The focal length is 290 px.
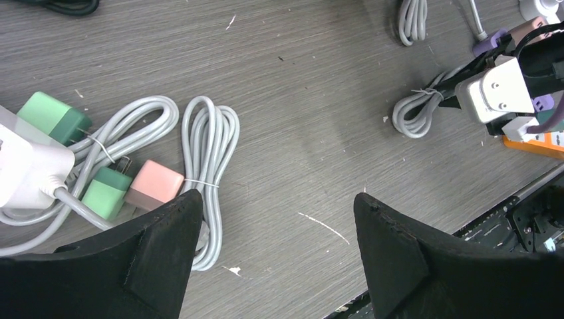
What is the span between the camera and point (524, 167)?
0.477m

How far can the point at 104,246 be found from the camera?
0.074m

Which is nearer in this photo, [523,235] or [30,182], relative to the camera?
[30,182]

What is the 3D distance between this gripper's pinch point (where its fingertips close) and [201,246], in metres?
0.164

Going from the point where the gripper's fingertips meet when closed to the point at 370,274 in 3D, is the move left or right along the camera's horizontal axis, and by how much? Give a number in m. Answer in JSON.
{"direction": "right", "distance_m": 0.040}

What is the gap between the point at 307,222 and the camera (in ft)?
1.140

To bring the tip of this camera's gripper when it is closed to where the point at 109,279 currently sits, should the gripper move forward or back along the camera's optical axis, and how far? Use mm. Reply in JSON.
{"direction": "back", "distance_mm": 81}

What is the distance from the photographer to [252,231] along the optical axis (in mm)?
326

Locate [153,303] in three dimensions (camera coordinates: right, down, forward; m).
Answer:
(-0.042, 0.046, 0.093)

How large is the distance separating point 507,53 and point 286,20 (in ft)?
0.830

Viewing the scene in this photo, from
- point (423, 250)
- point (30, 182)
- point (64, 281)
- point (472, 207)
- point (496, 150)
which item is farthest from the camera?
point (496, 150)

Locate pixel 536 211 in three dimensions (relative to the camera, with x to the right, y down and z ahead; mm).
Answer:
(410, 80, 458)

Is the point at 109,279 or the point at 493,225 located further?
the point at 493,225

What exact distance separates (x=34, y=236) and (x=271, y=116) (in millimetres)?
263

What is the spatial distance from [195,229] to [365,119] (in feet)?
1.022

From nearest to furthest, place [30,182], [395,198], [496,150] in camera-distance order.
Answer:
[30,182], [395,198], [496,150]

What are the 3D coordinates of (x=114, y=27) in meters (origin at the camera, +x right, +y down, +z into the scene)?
(-0.181, -0.145, 0.309)

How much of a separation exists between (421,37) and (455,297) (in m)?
0.440

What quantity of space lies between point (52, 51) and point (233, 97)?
0.186m

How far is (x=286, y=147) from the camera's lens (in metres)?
0.352

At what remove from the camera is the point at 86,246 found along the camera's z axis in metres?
0.074

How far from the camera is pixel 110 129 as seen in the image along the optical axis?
26.5cm

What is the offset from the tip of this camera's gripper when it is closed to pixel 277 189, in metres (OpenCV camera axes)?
(-0.002, 0.015, 0.192)

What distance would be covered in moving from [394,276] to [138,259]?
8.0cm

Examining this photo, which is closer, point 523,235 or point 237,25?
point 237,25

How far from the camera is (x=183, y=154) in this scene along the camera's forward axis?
307 mm

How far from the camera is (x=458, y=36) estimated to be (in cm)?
47.0
